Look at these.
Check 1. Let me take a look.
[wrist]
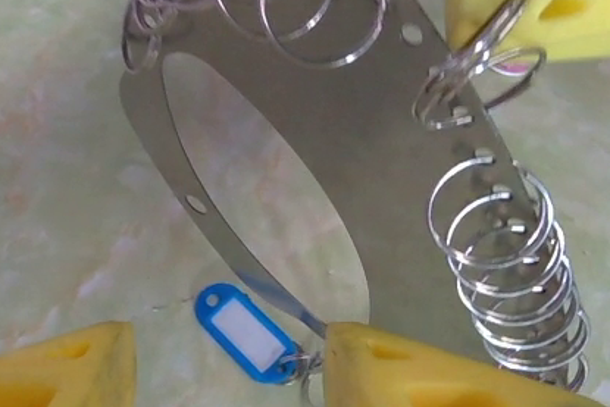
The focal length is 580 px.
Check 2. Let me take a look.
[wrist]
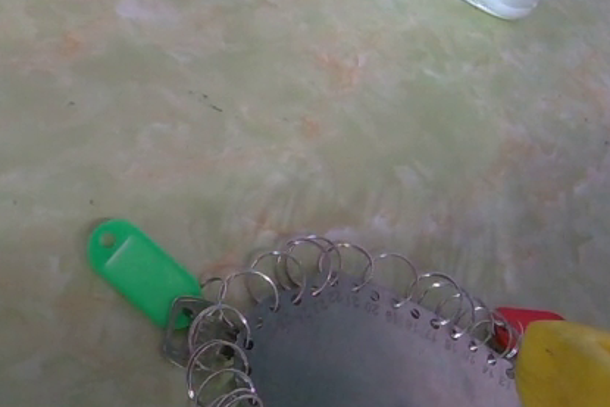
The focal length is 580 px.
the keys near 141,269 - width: 0.022 metres.
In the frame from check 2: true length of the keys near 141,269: 0.040 metres.
